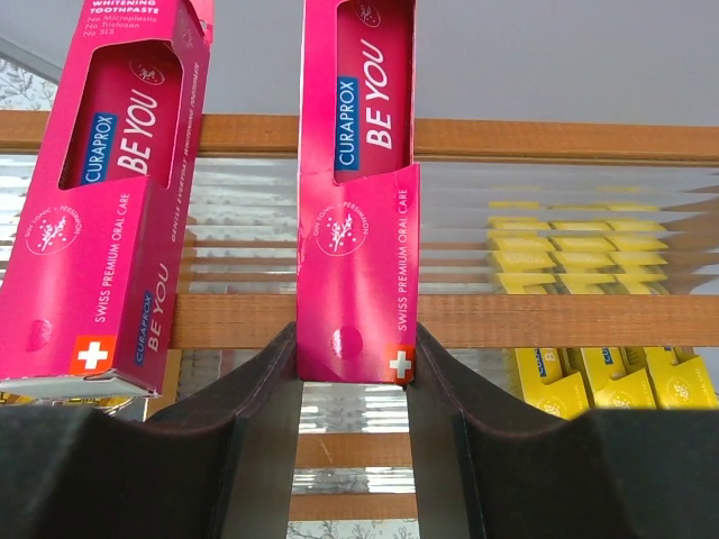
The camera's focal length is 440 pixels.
The spot at pixel (x=306, y=54) and the spot at pixel (x=489, y=79) differ in depth, and the closer of them is the spot at pixel (x=306, y=54).
From the lens, the spot at pixel (x=258, y=208) is about 18.4 cm away.
From the spot at pixel (x=442, y=148) to the spot at pixel (x=258, y=208) it is 8.3 cm.
